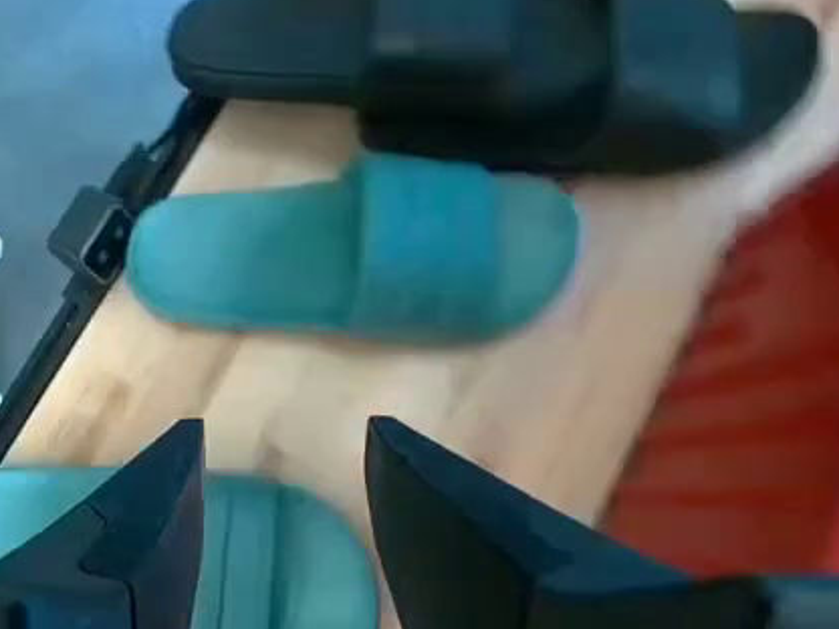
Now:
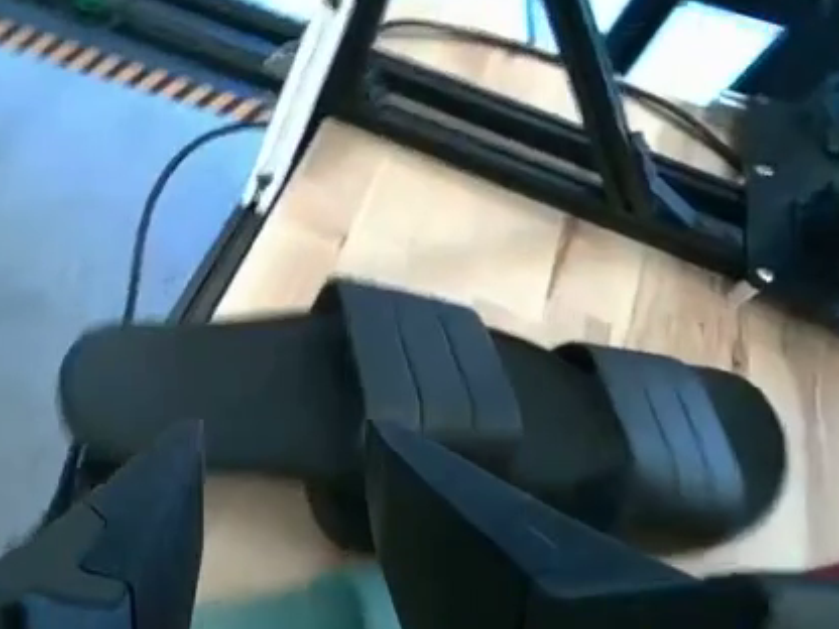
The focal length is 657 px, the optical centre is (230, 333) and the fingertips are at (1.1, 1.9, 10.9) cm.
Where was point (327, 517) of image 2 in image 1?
[364, 132]
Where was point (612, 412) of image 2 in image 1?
[615, 39]
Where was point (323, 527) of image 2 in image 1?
[362, 141]
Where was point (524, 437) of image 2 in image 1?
[511, 57]
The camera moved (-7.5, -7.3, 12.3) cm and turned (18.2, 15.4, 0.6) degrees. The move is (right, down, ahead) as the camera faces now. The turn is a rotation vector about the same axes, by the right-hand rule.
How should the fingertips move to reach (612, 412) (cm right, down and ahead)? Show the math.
Match in image 1: (615, 39)
Lens distortion: small
Corrected for the turn = (615, 39) rotated by (-18.2, -15.4, -0.6) degrees = (384, 280)
Parallax in x = 384 − 612 = -228 px
Pixels from centre = 384 − 230 = 154 px
Depth = (focal length × move right − pixels from centre × move ahead) ÷ parallax = (657 × (-7.5) − 154 × 12.3) ÷ (-228) = (-4927.5 − 1894.2) ÷ (-228) = -6821.7 ÷ (-228) = 29.9 cm
Right of the camera = (x − centre x) × depth ÷ focal length = (612 − 230) × 29.9 ÷ 657 = 17.4 cm
Down from the camera = (y − centre y) × depth ÷ focal length = (412 − 333) × 29.9 ÷ 657 = 3.6 cm
Offset = (right, down, depth) − fingertips = (17.4, 3.6, 29.9) − (1.1, 1.9, 10.9) = (16.3, 1.7, 19.0) cm
Would closing now pinch that exact spot? no
